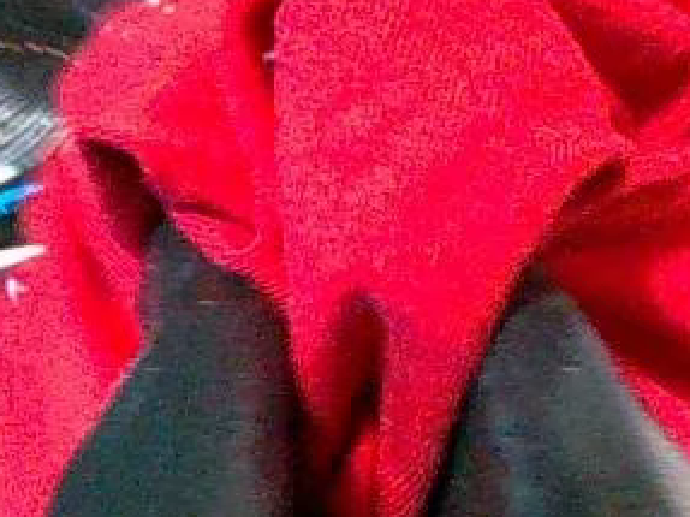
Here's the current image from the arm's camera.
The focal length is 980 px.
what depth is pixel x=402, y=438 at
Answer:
6.9 centimeters
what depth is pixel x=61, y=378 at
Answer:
10.9 centimeters
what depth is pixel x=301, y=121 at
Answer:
7.6 centimeters
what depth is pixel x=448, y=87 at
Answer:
7.5 centimeters
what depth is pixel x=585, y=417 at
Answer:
6.4 centimeters
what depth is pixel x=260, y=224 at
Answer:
8.0 centimeters
